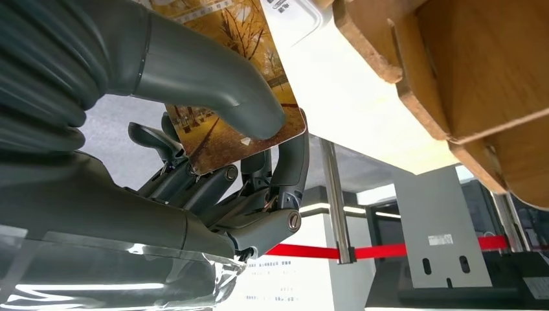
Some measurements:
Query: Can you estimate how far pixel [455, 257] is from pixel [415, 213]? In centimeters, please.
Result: I'd say 15.8cm.
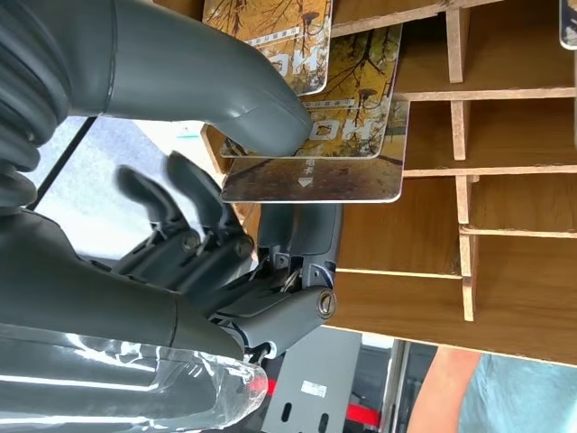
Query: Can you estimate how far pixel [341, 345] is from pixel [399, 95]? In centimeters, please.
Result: I'd say 103.8cm.
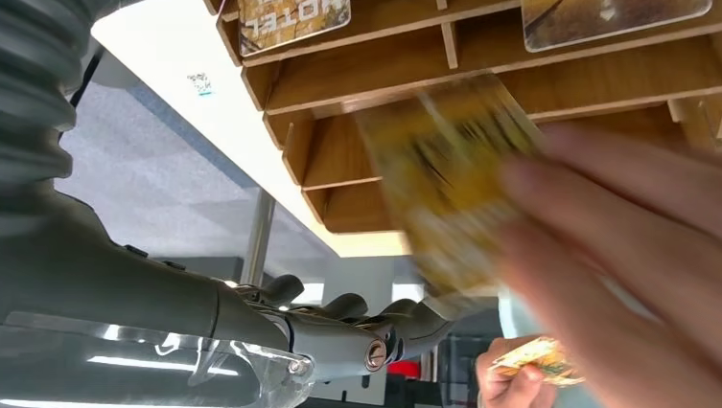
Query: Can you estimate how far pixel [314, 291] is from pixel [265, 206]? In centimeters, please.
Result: I'd say 173.3cm.
